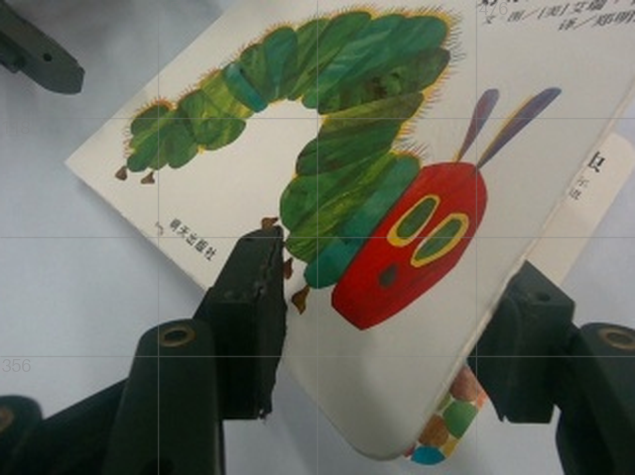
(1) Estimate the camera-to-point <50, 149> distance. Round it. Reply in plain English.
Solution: The camera is 0.21 meters from point <50, 149>.
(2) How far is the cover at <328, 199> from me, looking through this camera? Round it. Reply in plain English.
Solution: It's 0.13 meters away.
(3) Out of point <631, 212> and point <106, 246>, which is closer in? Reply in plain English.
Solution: It's point <631, 212>.
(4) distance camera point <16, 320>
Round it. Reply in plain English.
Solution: The camera is 0.17 meters from point <16, 320>.
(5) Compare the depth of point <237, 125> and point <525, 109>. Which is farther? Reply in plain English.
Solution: Point <237, 125> is the farther one.
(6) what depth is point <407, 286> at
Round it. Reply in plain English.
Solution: 0.09 meters from the camera.
